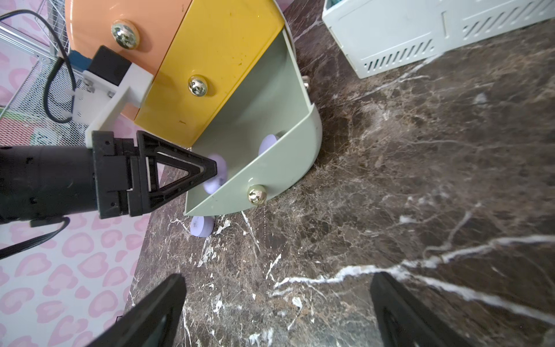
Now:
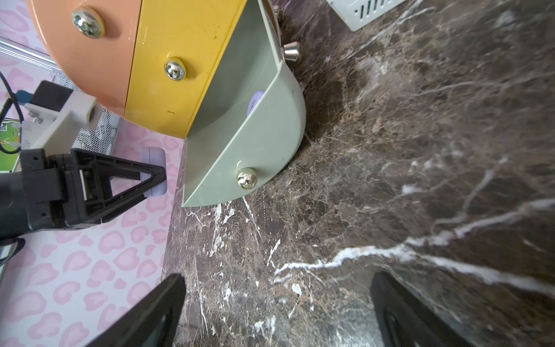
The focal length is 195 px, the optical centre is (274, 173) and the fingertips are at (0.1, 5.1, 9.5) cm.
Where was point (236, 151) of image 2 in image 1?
[254, 170]
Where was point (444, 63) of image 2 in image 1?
[435, 122]
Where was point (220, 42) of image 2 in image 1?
[244, 68]
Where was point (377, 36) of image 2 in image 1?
[380, 87]
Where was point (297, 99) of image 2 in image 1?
[318, 134]
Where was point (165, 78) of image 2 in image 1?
[186, 92]
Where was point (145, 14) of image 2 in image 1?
[180, 35]
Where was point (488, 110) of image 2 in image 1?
[467, 165]
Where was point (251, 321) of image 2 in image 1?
[245, 333]
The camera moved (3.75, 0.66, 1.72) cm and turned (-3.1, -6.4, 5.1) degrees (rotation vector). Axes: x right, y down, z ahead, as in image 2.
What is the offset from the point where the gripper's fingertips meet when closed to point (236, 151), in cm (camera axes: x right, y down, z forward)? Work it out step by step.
In image 1: (254, 170)
Lens distortion: small
With the camera's turn undone = (254, 170) rotated by (3.1, 6.4, -5.1) degrees = (275, 160)
Shift in x = 275 - 236 = 39 px
Pixels from centre = 275 - 274 = 1 px
Depth = (focal length · move right - pixels from centre · move ahead) / shift = (195 · 3.75 - 1 · 1.72) / 39 = (731.25 - 1.72) / 39 = 729.53 / 39 = 18.7 cm
Right of the camera = (x - centre x) · depth / focal length = (236 - 274) · 18.7 / 195 = -3.6 cm
Down from the camera = (y - centre y) · depth / focal length = (151 - 173) · 18.7 / 195 = -2.1 cm
Offset = (right, down, depth) - fingertips = (-3.6, -2.1, 18.7) - (0.1, 5.1, 9.5) = (-3.7, -7.2, 9.2) cm
If I closed now, would that point be between the fingertips? no
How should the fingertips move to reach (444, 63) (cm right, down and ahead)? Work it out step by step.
In image 1: (435, 122)
Lens distortion: small
With the camera's turn undone = (435, 122) rotated by (3.1, 6.4, -5.1) degrees = (473, 87)
Shift in x = 473 - 444 = 29 px
Pixels from centre = 473 - 274 = 199 px
Depth = (focal length · move right - pixels from centre · move ahead) / shift = (195 · 3.75 - 199 · 1.72) / 29 = (731.25 - 342.28) / 29 = 388.97 / 29 = 13.4 cm
Right of the camera ≈ 11.7 cm
Down from the camera ≈ -7.1 cm
Offset = (right, down, depth) - fingertips = (11.7, -7.1, 13.4) - (0.1, 5.1, 9.5) = (11.6, -12.2, 3.9) cm
If I closed now, would that point be between the fingertips? no
